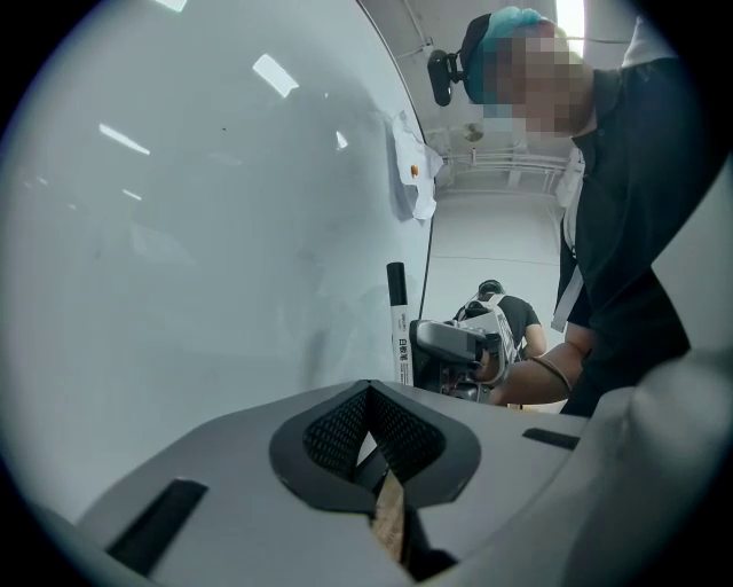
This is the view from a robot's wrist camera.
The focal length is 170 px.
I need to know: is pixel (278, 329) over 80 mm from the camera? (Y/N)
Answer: Y
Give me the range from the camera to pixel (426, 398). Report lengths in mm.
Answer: approximately 80 mm
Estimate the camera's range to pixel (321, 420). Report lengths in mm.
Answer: approximately 63 mm
